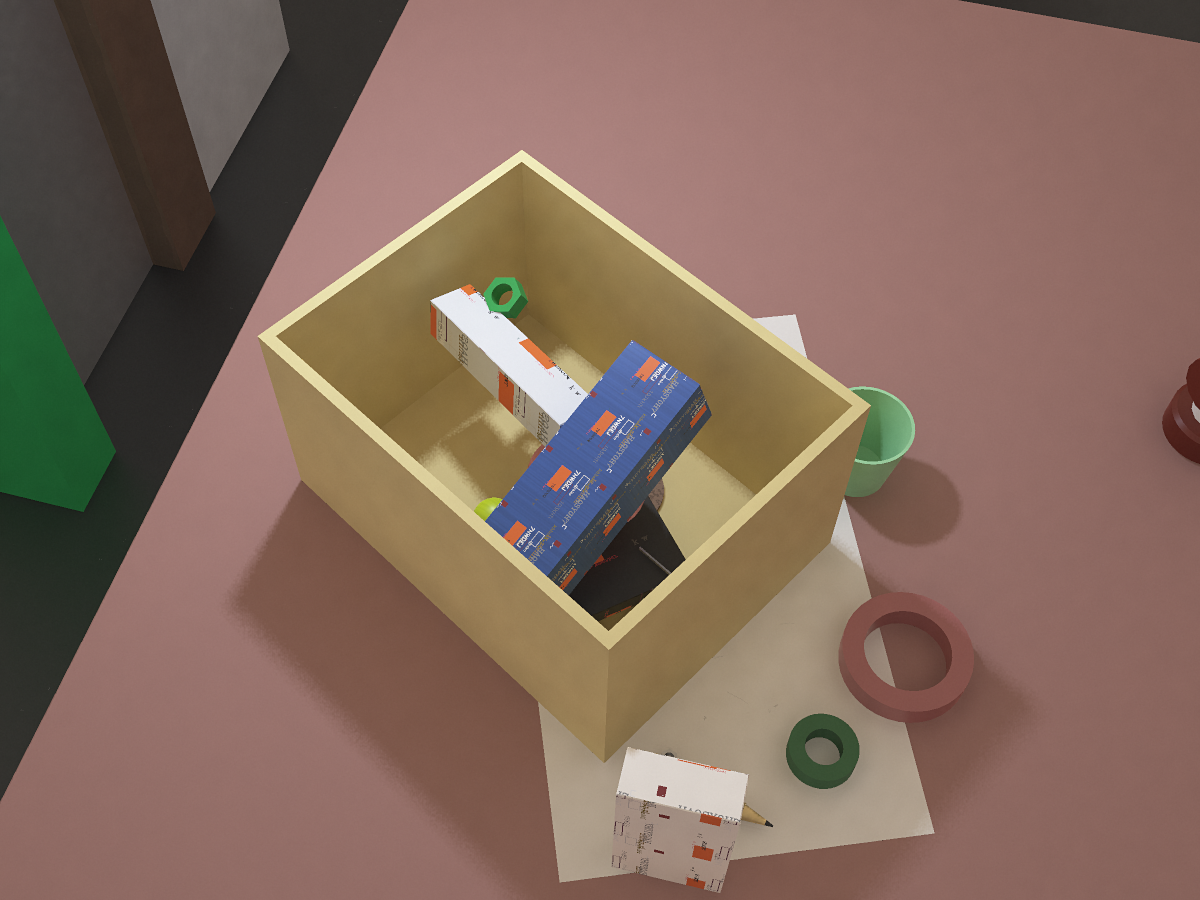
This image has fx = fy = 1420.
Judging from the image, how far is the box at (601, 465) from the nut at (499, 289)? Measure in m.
~0.23m
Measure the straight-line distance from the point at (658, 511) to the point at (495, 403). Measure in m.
~0.20m
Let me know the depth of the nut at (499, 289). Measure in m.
~1.27m
